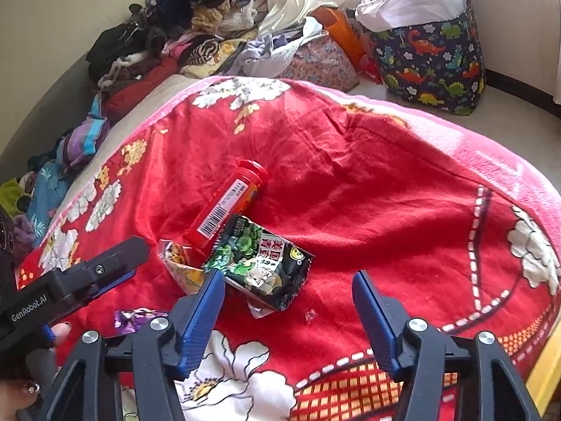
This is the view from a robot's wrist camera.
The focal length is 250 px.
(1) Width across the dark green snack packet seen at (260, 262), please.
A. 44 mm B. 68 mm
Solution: A. 44 mm
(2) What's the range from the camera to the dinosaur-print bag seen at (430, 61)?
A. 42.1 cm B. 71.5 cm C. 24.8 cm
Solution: B. 71.5 cm
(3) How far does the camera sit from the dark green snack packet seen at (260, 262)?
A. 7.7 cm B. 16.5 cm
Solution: B. 16.5 cm
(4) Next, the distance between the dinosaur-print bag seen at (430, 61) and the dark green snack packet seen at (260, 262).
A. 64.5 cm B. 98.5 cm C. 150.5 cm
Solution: B. 98.5 cm
